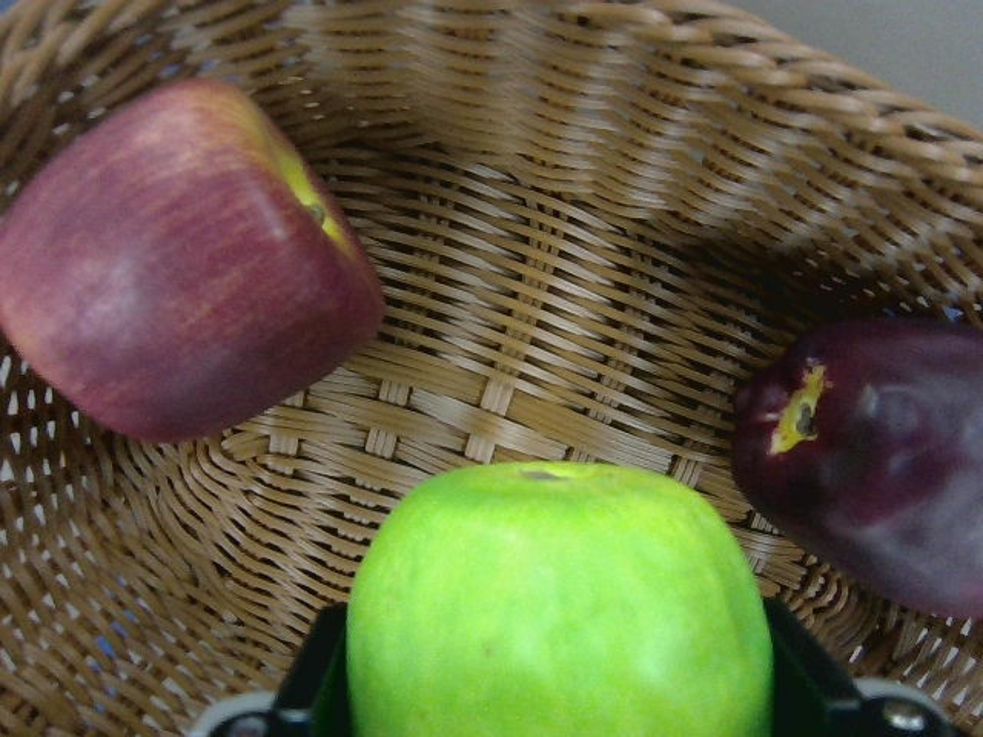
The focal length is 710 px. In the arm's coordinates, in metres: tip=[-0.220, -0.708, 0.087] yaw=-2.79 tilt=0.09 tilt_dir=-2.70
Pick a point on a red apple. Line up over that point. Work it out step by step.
Red apple: pixel (189, 280)
Spot straight below the gripper: (512, 524)
Error right in the picture: about -0.069 m
Error up in the picture: about 0.078 m
Picture right, in the arm's axes = (cos(yaw), sin(yaw)) = (cos(-2.79), sin(-2.79)) = (-0.939, -0.344)
Picture up, in the arm's axes = (-sin(yaw), cos(yaw)) = (0.344, -0.939)
Move = error right * picture right + error up * picture up = -0.069 * (-0.939, -0.344) + 0.078 * (0.344, -0.939) = (0.092, -0.050) m
Target = tip + move = (-0.220, -0.708) + (0.092, -0.050) = (-0.128, -0.758) m
Distance to move = sqrt(0.092^2 + (-0.050)^2) = 0.105 m
Lined up before moving (within 0.02 m)? 0.105 >= 0.02, so no
